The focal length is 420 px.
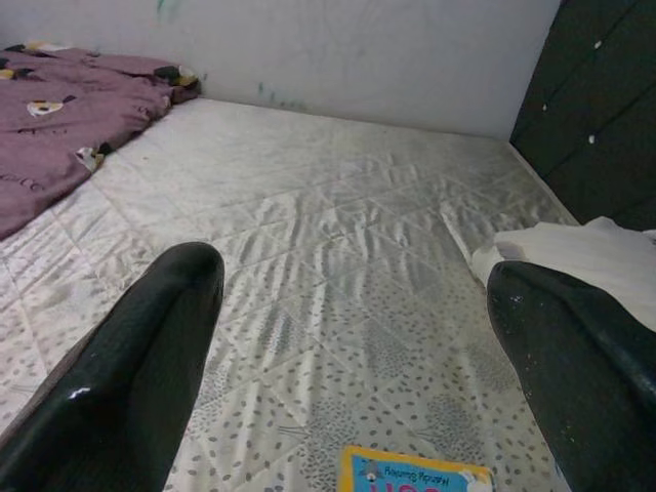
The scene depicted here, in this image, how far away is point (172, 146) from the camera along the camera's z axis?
3.431ft

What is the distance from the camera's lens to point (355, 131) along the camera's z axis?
1.29 m

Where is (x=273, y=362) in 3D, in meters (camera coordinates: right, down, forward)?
(-0.071, 0.151, 0.535)

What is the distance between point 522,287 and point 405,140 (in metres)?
1.25

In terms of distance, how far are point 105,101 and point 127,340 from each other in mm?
1281

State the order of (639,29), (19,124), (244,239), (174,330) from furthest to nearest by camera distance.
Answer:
(19,124), (639,29), (244,239), (174,330)

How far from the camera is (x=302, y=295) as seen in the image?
64.7cm

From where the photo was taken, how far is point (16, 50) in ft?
4.32

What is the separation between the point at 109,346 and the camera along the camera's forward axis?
0.06 m

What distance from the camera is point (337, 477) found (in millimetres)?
427

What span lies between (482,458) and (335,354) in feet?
0.69

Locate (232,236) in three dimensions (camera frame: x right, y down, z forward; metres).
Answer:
(-0.174, -0.015, 0.756)

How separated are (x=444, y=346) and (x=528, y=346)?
54.4 cm

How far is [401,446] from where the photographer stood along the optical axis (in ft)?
1.52

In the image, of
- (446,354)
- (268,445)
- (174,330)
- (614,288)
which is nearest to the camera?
(174,330)

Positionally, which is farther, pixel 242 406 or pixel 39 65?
pixel 39 65

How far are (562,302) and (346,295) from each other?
590 mm

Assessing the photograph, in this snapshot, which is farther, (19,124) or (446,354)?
(19,124)

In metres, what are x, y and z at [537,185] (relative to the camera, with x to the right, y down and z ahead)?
(0.562, -0.160, 1.119)

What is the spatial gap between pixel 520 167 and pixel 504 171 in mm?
70

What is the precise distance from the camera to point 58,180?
0.81 m

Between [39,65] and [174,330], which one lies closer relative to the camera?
[174,330]

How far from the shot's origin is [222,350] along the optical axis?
1.780 ft
